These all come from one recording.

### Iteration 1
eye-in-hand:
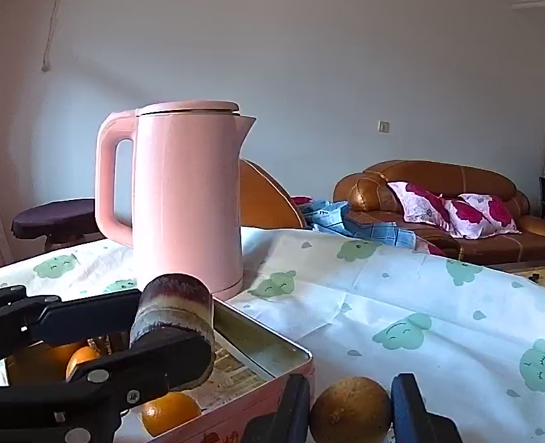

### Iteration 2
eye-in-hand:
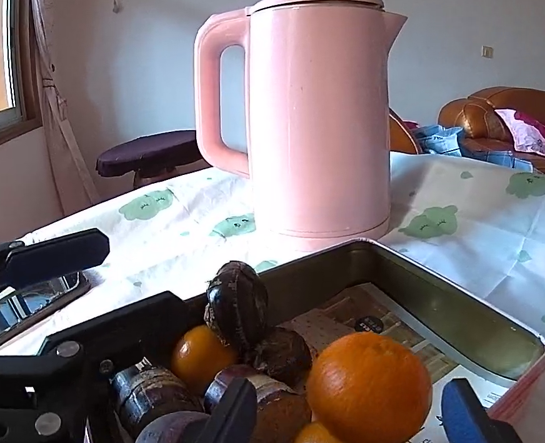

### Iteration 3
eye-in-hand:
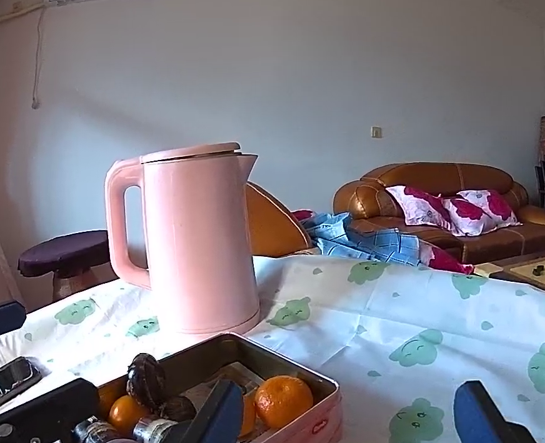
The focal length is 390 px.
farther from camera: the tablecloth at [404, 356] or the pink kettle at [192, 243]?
Of the tablecloth at [404, 356] and the pink kettle at [192, 243], the more remote from the camera is the pink kettle.
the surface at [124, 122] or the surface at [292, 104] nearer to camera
Comparing the surface at [124, 122] with the surface at [292, 104], the nearer to the camera is the surface at [124, 122].
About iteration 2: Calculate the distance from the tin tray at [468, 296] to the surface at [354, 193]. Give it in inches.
As the crow flies, the tin tray at [468, 296] to the surface at [354, 193] is 6.4 in.
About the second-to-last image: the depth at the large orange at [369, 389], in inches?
In camera coordinates, the large orange at [369, 389] has a depth of 4.5 in.
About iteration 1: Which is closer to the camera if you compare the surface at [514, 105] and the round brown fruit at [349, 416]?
In the depth comparison of the surface at [514, 105] and the round brown fruit at [349, 416], the closer one is the round brown fruit at [349, 416].
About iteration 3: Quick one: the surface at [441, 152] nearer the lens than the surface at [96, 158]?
No.
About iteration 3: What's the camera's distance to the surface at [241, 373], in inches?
The surface at [241, 373] has a depth from the camera of 14.0 in.
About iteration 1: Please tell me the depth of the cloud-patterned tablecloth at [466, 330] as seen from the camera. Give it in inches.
The cloud-patterned tablecloth at [466, 330] has a depth from the camera of 13.5 in.
